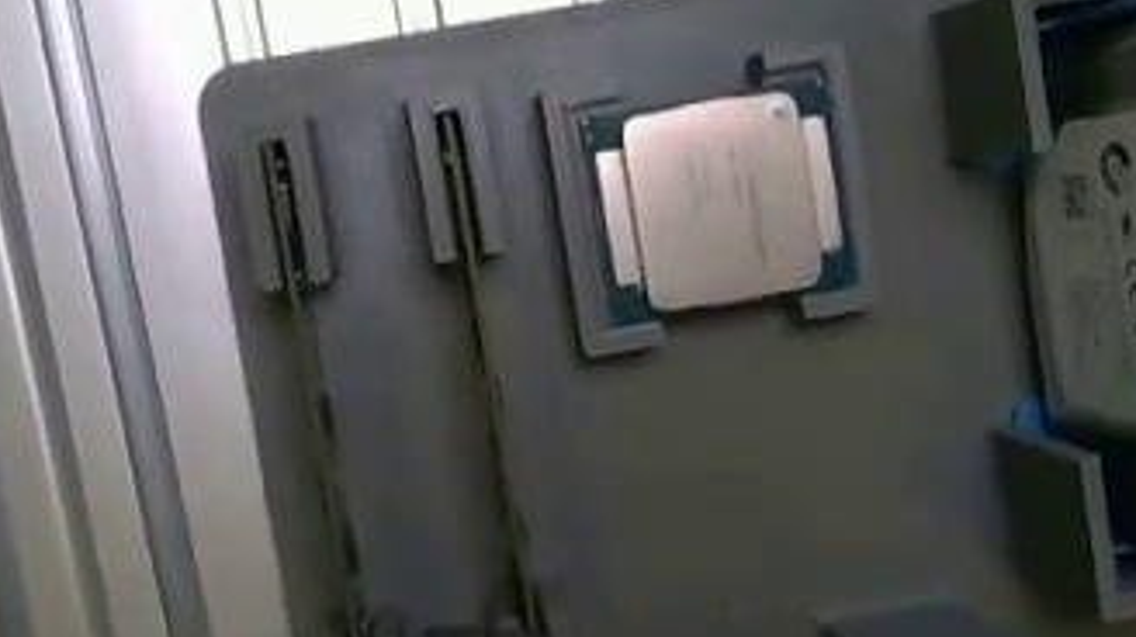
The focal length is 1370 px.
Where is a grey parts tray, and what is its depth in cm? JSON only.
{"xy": [746, 472], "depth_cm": 30.1}
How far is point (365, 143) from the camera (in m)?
0.30
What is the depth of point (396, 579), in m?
0.30
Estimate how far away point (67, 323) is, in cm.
30.9
